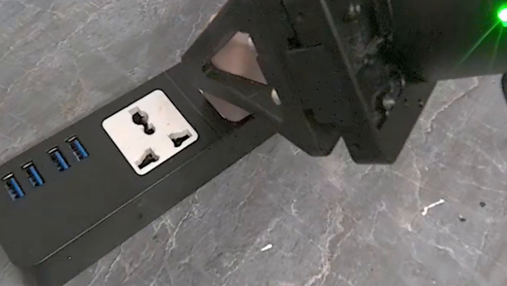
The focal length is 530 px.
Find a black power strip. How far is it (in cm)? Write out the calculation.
Pixel: (66, 201)
Endpoints: (86, 115), (157, 216)
Apparent span = √((157 − 86)² + (216 − 115)²) = 123 px
Actual span ≈ 5.6 cm
Depth = focal length × actual span / apparent span = 530 × 5.6 / 123 = 24.1 cm
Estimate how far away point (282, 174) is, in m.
0.281
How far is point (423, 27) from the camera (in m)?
0.161
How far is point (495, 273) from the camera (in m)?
0.261
